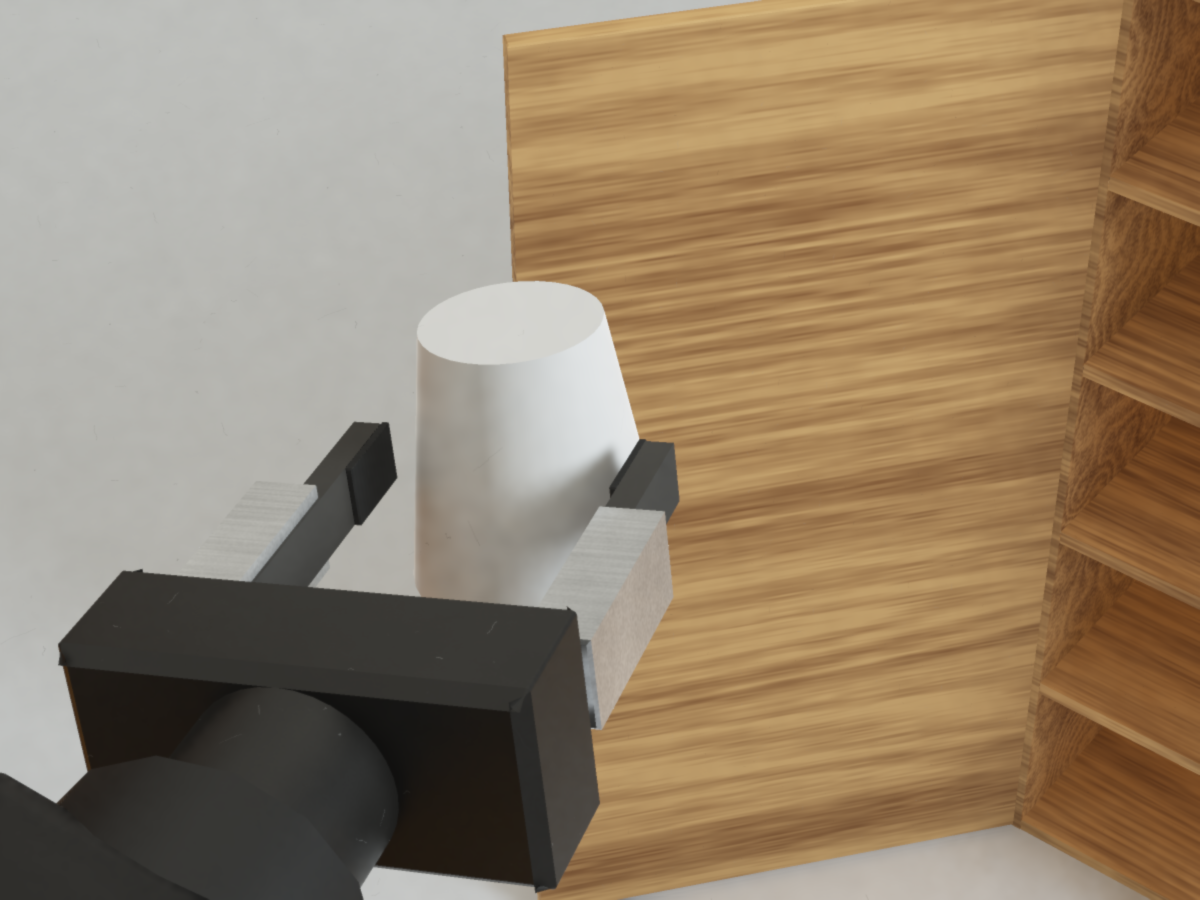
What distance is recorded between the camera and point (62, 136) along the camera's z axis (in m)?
2.75

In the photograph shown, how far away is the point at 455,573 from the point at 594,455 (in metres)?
0.06

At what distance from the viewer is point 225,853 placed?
55.9 centimetres

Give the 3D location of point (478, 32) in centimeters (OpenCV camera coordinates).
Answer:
(-13.4, -45.9, 289.9)

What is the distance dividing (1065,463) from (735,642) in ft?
0.84

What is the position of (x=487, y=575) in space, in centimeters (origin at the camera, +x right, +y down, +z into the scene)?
(-3.3, 3.6, 76.4)

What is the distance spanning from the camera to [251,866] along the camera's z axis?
0.56m

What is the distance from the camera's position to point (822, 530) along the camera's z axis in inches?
69.39

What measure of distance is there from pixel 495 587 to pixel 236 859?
0.22 meters

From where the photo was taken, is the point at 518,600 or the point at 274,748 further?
the point at 518,600

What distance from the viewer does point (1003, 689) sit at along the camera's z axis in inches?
75.10

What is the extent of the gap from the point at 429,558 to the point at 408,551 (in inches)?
58.37

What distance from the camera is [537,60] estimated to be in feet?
4.84

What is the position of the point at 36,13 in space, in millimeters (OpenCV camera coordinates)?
(-629, -487, 2940)

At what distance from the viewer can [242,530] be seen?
72.5cm

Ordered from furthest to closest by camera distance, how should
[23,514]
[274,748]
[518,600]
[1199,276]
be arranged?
1. [23,514]
2. [1199,276]
3. [518,600]
4. [274,748]

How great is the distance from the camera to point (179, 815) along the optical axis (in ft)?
1.85

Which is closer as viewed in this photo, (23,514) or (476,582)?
(476,582)

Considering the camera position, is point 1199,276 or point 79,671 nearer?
point 79,671

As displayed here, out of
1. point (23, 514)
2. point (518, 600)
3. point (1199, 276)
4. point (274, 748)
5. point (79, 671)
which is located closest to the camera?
point (274, 748)

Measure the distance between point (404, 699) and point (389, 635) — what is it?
0.92 inches

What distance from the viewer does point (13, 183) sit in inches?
105.74
